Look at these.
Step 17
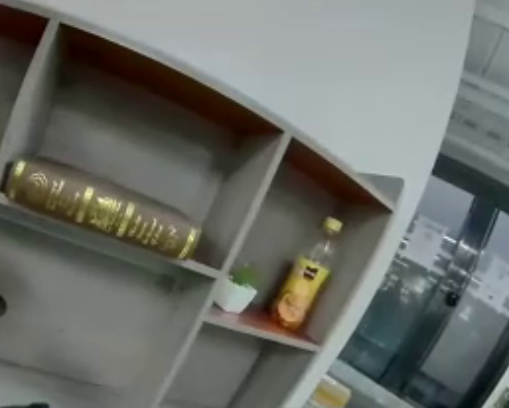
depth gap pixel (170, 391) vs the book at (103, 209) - 235 mm.
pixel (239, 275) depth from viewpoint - 460 mm.
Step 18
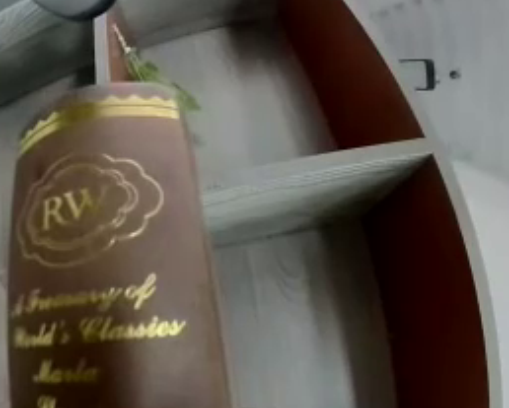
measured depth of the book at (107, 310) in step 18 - 67 mm.
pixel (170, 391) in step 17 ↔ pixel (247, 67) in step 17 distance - 642 mm.
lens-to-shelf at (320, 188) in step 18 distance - 209 mm.
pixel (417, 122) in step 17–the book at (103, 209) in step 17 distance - 659 mm.
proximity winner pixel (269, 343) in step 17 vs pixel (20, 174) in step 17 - Pixel (20, 174) in step 17.
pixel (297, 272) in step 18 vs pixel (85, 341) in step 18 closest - Pixel (85, 341) in step 18.
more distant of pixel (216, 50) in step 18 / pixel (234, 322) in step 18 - Pixel (216, 50) in step 18.
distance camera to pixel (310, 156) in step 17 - 465 mm.
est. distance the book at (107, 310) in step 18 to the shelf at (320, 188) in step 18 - 169 mm.
